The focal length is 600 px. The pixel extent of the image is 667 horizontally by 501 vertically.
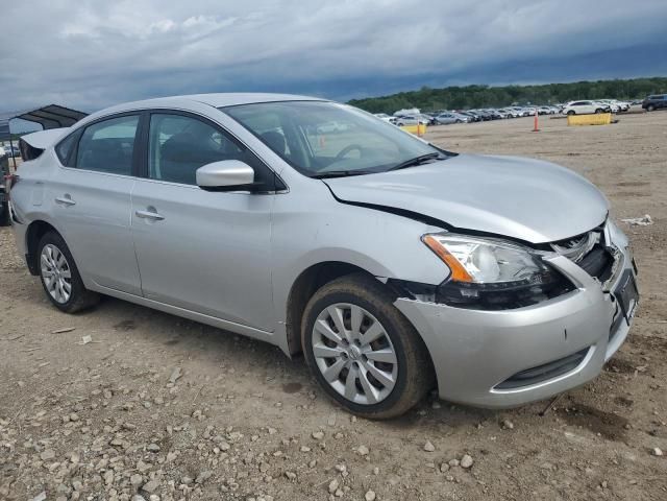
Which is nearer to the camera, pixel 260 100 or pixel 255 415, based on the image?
pixel 255 415

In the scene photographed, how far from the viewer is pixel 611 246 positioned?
310 cm

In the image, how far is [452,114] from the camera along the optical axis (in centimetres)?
6725

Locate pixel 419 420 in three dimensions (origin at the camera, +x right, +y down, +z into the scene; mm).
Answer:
(450, 887, 3131)

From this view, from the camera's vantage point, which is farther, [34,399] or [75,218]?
[75,218]

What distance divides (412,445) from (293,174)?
60.3 inches

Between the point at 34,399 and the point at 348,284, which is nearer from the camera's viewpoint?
the point at 348,284

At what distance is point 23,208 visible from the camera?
16.5 ft

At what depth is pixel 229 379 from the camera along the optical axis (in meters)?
3.71

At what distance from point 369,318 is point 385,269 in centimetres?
31

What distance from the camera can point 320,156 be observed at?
11.7 ft

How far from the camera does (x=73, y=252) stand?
4.62m

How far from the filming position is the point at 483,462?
274 cm

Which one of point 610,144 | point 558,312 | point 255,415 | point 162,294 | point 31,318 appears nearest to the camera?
point 558,312

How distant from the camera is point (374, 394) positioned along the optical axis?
3021 millimetres

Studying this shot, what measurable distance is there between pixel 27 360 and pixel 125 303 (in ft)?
3.79

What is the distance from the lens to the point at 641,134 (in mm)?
23000

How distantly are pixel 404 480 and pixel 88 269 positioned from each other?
119 inches

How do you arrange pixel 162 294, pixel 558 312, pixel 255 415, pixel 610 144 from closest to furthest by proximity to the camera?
pixel 558 312, pixel 255 415, pixel 162 294, pixel 610 144

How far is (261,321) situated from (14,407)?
1562mm

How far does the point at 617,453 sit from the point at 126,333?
345cm

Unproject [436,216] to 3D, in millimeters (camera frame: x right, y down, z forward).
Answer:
(476, -157, 2770)

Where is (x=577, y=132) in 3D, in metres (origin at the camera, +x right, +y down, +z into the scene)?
(11.51, -5.57, 28.16)
